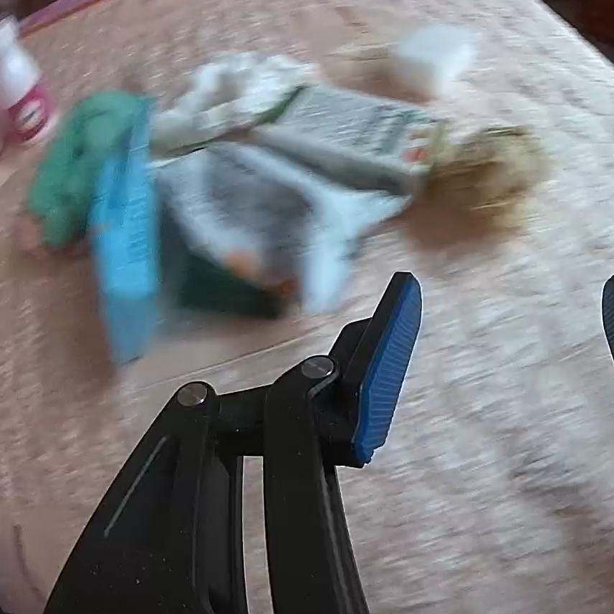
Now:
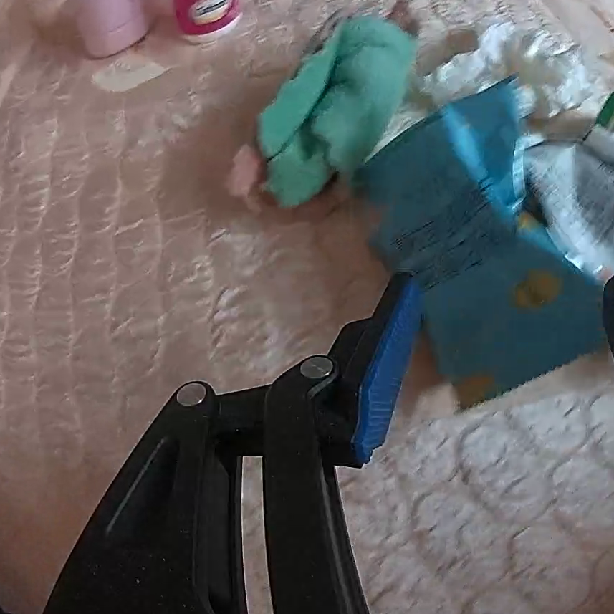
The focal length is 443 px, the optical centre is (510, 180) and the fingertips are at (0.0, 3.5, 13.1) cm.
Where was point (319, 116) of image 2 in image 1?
[66, 179]
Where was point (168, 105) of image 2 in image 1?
[8, 199]
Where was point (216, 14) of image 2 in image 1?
[34, 120]
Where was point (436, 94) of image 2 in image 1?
[154, 137]
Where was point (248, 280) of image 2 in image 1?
[48, 309]
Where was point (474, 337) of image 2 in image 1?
[131, 318]
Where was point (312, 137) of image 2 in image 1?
[65, 196]
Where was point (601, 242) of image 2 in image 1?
[234, 225]
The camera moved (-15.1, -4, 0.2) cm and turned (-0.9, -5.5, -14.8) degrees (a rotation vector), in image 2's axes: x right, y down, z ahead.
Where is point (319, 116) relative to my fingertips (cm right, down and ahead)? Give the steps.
Same point in image 1: (66, 179)
Lens distortion: too large to triangulate
Depth ≈ 18.2 cm
Right of the camera ≈ -8.5 cm
Down from the camera ≈ -2.9 cm
From the fingertips = (right, down, depth) - fingertips = (-8.5, -2.9, 18.2) - (0.0, 3.5, 13.1) = (-8.5, -6.4, 5.1) cm
Would closing now pinch that exact spot? no
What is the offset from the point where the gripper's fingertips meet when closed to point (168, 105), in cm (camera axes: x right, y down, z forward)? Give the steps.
Same point in image 1: (8, 199)
Lens distortion: too large to triangulate
Depth ≈ 19.9 cm
Right of the camera ≈ -20.1 cm
Down from the camera ≈ -4.4 cm
From the fingertips = (right, down, depth) - fingertips = (-20.1, -4.4, 19.9) - (0.0, 3.5, 13.1) = (-20.1, -7.9, 6.8) cm
Would closing now pinch that exact spot? no
